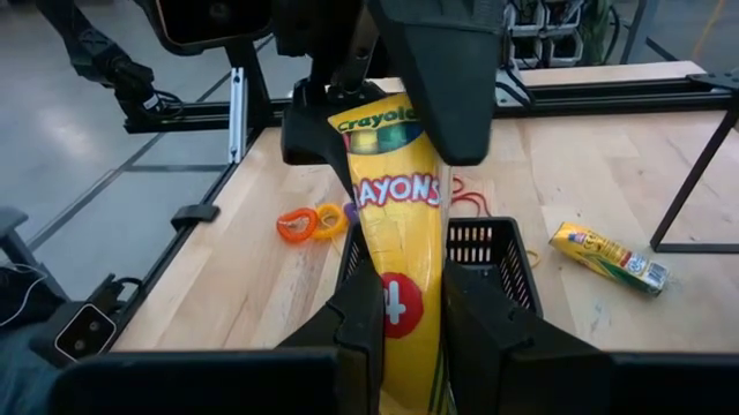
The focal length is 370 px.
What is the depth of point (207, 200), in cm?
51.5
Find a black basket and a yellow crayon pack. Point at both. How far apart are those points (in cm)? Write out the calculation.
Black basket: pixel (486, 248), depth: about 36.0 cm
Yellow crayon pack: pixel (614, 261), depth: about 33.1 cm
Difference across the image: about 10.7 cm
Depth difference = 36.0 - 33.1 = 2.9 cm
Distance = sqrt(difference across the image^2 + depth difference^2) = sqrt(10.7^2 + 2.9^2) = 11.1 cm
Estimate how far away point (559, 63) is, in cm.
202.1
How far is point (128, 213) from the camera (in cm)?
187.3
